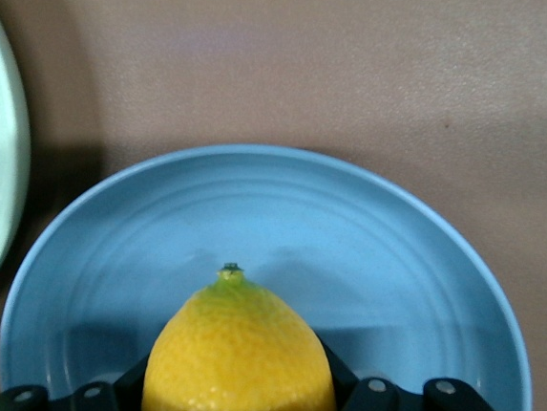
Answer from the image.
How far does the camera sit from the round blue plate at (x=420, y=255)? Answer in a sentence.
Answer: From the viewpoint of this photo, the round blue plate at (x=420, y=255) is 5.1 inches away.
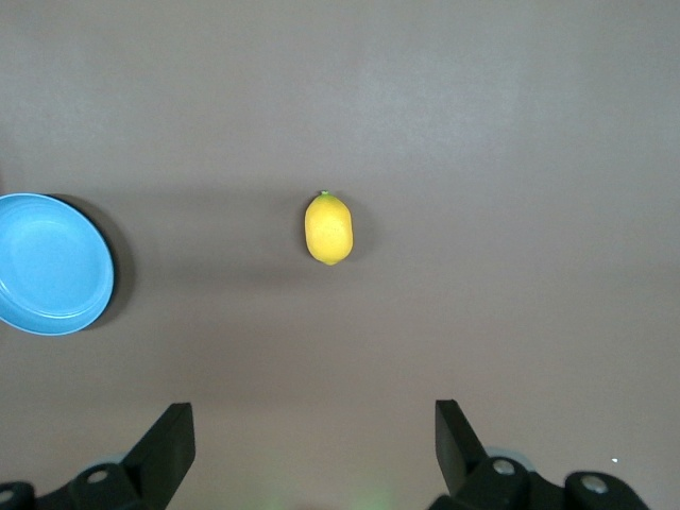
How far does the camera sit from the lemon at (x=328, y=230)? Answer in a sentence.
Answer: From the viewpoint of this photo, the lemon at (x=328, y=230) is 19.6 inches away.
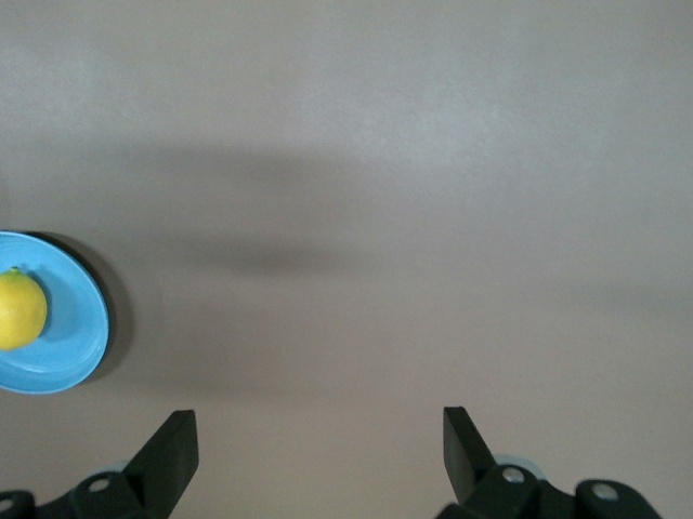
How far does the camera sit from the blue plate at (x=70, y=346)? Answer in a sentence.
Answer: From the viewpoint of this photo, the blue plate at (x=70, y=346) is 19.7 inches away.
